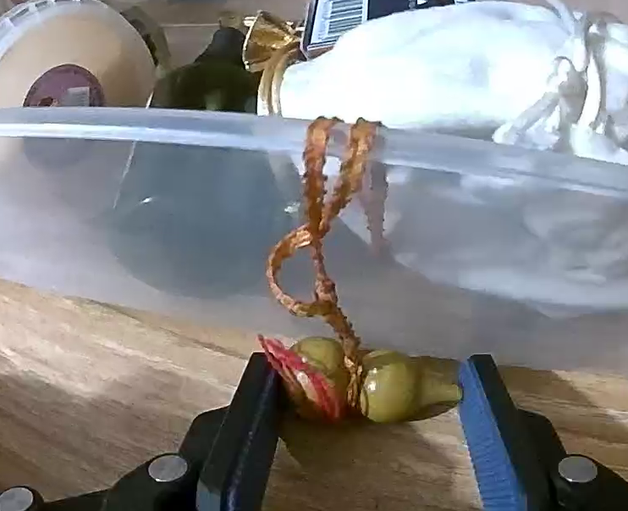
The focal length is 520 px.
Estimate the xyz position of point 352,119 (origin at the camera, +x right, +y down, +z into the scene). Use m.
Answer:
(0.006, -0.023, 0.086)

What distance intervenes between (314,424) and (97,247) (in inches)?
2.63

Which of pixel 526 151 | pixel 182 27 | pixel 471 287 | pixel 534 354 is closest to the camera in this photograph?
pixel 526 151

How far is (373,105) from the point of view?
8.3cm

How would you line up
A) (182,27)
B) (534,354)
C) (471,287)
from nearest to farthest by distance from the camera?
(471,287), (534,354), (182,27)

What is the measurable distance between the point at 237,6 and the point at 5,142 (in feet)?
0.558

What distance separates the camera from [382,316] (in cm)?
11.4

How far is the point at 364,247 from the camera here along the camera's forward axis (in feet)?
0.300

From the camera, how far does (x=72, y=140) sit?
0.265 feet

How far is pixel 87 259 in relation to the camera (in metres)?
0.123

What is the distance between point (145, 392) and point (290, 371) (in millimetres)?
45

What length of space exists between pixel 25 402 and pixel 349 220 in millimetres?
111

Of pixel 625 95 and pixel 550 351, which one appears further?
pixel 550 351

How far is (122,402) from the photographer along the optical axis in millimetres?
129

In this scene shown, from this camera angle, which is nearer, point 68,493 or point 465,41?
point 465,41

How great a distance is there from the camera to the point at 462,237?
0.083 m

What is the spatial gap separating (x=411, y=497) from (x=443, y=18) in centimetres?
10.2

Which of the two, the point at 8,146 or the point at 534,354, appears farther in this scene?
the point at 534,354

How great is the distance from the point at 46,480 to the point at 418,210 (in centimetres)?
11.6

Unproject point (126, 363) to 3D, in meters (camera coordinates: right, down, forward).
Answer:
(-0.052, 0.030, 0.136)

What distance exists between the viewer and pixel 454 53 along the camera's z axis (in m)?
0.078

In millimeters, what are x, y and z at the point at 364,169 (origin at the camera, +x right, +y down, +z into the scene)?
(7, -12, 72)

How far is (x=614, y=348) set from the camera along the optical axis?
10.8 cm
